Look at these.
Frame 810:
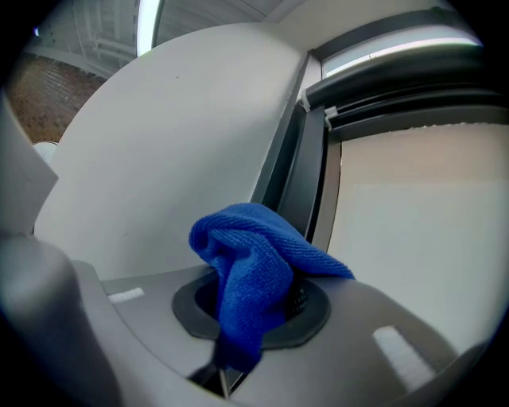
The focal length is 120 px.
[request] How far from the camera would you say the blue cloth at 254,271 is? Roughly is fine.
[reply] Around 6 cm
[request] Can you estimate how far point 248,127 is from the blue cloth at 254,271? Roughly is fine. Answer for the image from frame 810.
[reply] Around 20 cm
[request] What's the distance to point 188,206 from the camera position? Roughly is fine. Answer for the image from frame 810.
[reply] Around 13 cm
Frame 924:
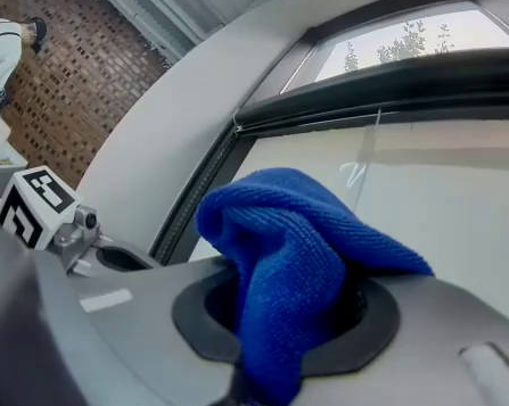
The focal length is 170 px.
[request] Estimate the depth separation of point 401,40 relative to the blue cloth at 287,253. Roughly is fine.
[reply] Around 27 cm
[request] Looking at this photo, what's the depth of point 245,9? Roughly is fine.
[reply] Around 90 cm
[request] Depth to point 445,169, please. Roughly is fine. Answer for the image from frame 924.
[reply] Around 15 cm
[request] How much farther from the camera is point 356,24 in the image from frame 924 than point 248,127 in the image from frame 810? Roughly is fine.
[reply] 32 cm
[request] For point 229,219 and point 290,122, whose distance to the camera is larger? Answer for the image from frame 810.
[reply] Point 290,122
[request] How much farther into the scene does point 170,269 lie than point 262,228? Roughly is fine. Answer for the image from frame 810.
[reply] Around 5 cm
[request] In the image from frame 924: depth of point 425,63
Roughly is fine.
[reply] Around 11 cm
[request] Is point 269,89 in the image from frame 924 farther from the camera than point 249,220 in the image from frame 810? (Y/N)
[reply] Y
